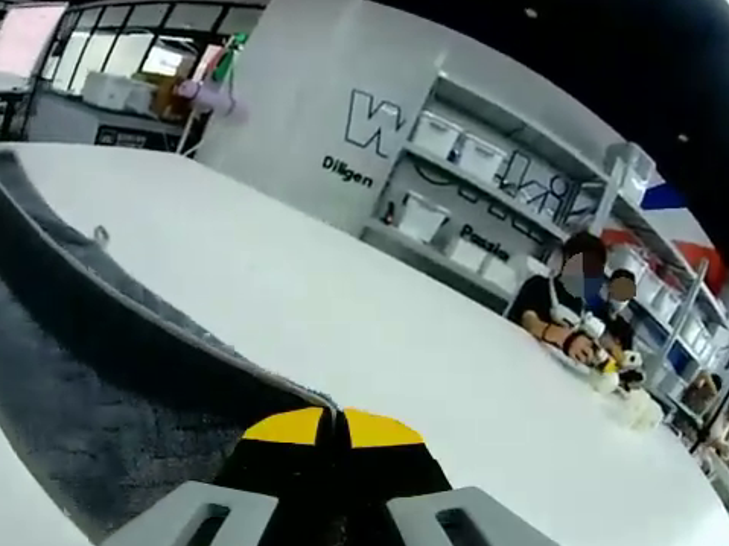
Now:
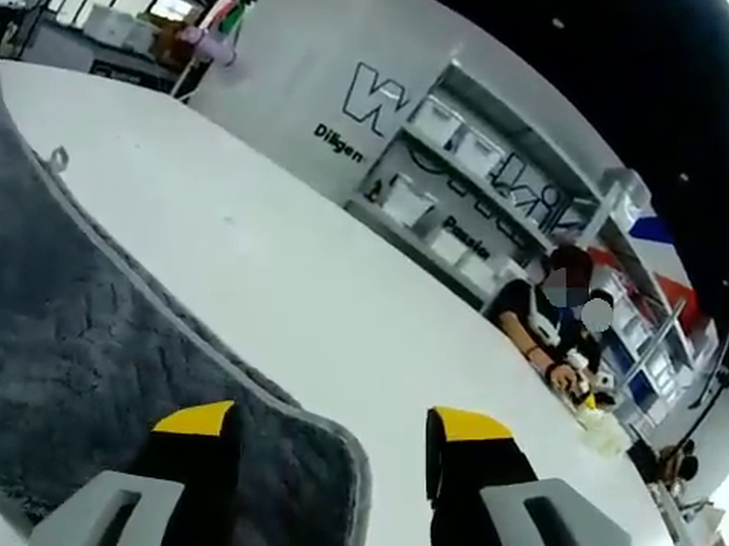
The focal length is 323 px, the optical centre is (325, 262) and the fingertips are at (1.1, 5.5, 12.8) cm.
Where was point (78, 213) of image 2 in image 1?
[128, 282]
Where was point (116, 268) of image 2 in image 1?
[167, 325]
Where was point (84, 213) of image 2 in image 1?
[133, 280]
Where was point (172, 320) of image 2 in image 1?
[228, 359]
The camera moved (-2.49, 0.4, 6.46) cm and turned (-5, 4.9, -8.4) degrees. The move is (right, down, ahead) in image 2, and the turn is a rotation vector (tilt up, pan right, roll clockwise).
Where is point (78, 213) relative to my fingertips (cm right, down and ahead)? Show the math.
Match in image 1: (128, 282)
Lens distortion: too large to triangulate
Depth by eye ≈ 19.4 cm
Right of the camera ≈ -19.1 cm
Down from the camera ≈ -3.8 cm
From the fingertips = (right, down, depth) − fingertips = (-19.1, -3.8, 19.4) − (1.1, 5.5, 12.8) = (-20.2, -9.3, 6.6) cm
Would closing now pinch that exact spot? no
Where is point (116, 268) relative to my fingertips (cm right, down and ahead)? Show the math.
Match in image 1: (167, 325)
Lens distortion: too large to triangulate
Depth by eye ≈ 18.1 cm
Right of the camera ≈ -13.8 cm
Down from the camera ≈ 0.4 cm
From the fingertips = (right, down, depth) − fingertips = (-13.8, 0.4, 18.1) − (1.1, 5.5, 12.8) = (-14.9, -5.1, 5.3) cm
Would closing now pinch that exact spot? no
